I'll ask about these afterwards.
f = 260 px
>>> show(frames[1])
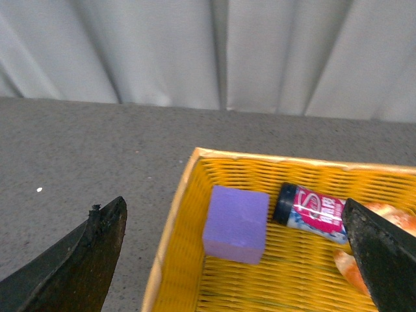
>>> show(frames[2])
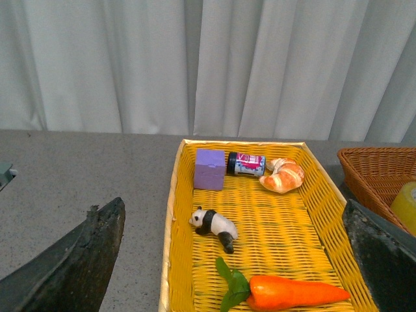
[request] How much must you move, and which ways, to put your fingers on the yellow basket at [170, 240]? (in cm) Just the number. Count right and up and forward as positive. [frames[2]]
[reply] (-5.8, -19.3, +16.1)
